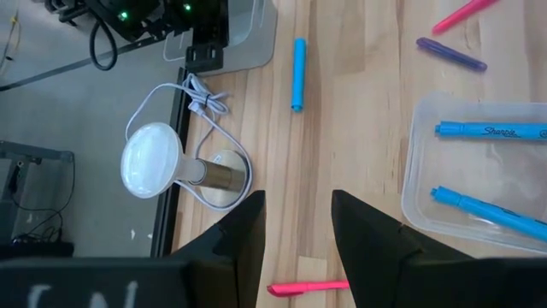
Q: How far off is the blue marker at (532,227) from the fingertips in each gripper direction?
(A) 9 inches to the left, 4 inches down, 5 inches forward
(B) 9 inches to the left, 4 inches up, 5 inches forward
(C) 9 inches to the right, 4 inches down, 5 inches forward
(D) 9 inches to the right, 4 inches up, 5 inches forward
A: (C) 9 inches to the right, 4 inches down, 5 inches forward
